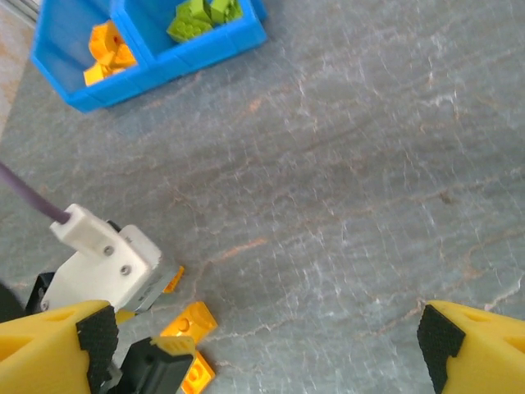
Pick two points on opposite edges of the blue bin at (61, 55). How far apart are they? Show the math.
Real size ~ 26.8 cm
Edges: (31, 55), (231, 55)
Size in pixels = 231 - 31 = 200 px
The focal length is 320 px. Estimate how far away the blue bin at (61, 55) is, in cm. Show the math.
Distance = focal length * real size / size in pixels = 320 * 26.8 / 200 = 42.9 cm
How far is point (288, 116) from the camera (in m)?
0.37
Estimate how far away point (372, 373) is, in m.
0.27
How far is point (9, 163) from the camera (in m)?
0.57
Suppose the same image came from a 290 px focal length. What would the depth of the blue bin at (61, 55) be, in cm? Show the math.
Distance = focal length * real size / size in pixels = 290 * 26.8 / 200 = 38.9 cm
